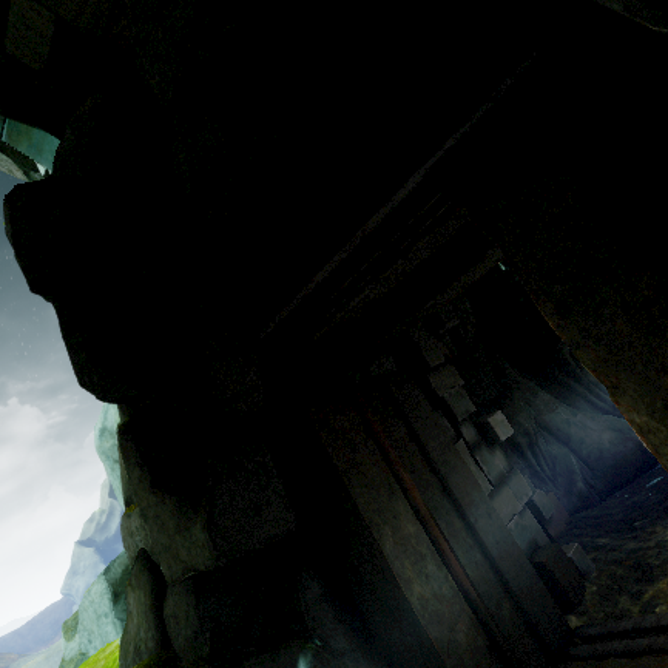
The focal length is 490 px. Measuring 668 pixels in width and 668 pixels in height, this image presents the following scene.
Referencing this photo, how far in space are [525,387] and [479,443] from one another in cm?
383

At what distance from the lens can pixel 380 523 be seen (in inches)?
164

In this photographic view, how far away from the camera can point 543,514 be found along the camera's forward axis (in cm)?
700

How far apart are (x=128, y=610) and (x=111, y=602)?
6.79 metres

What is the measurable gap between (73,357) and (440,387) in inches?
167

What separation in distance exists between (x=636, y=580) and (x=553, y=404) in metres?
4.36

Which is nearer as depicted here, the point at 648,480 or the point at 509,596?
the point at 509,596

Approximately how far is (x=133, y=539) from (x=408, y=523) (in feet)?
11.7

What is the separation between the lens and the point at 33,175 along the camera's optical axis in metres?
8.10

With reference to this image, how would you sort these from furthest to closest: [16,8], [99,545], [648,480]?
[99,545] > [648,480] > [16,8]

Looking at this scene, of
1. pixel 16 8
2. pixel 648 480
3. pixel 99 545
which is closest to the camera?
pixel 16 8

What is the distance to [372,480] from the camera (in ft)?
14.3

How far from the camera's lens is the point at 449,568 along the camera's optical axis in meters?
4.33

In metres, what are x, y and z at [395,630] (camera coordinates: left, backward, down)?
(-0.45, -4.12, 2.26)

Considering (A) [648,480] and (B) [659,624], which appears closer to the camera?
(B) [659,624]

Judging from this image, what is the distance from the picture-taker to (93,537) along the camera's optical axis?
70.8 metres

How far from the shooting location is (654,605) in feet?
16.9

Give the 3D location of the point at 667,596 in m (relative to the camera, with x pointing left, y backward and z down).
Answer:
(-3.07, -5.17, 2.41)

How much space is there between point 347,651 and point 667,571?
3441 mm

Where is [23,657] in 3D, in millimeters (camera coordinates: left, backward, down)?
(29413, -47157, 30188)

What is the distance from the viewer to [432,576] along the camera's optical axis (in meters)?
4.23

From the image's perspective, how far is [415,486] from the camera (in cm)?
477
